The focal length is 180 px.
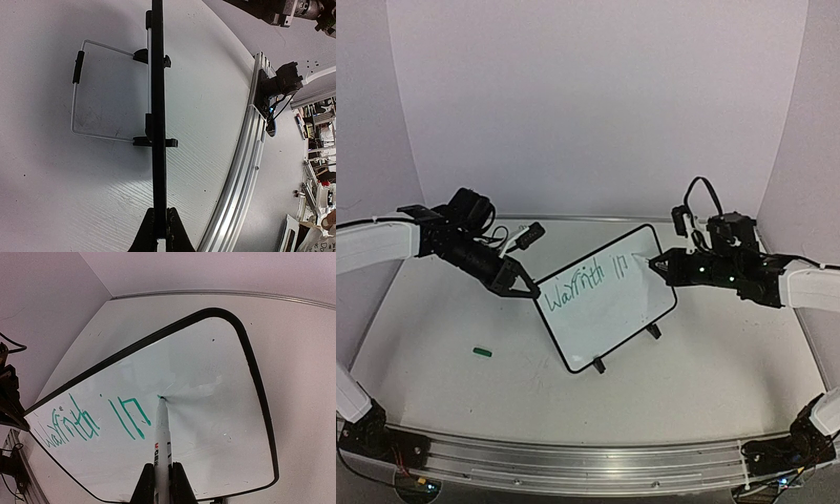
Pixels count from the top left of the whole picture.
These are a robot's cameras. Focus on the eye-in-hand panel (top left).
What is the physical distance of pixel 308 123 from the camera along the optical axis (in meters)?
1.317

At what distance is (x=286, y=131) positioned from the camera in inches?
23.82

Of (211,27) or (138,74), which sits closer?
(138,74)

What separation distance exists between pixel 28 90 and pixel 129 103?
0.165 m

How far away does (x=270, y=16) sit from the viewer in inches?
6.63

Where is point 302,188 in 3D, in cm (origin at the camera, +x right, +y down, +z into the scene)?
(63.8, 30.3, 60.9)

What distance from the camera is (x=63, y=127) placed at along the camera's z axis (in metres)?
0.226

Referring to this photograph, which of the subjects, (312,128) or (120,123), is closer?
(120,123)

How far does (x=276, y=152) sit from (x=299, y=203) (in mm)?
349

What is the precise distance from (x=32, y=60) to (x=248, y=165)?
49.9cm

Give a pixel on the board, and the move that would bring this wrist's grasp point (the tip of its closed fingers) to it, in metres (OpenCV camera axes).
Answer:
[157, 94], offset (-0.003, -0.065, -0.012)

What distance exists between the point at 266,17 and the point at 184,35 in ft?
0.875

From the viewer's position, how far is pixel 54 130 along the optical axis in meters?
0.218

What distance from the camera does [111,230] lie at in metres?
0.223

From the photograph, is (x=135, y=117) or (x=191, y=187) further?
(x=191, y=187)

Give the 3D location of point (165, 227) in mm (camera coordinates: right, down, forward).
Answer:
(1, 49, 73)

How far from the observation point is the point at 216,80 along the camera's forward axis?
0.433 metres

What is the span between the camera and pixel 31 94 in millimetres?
208
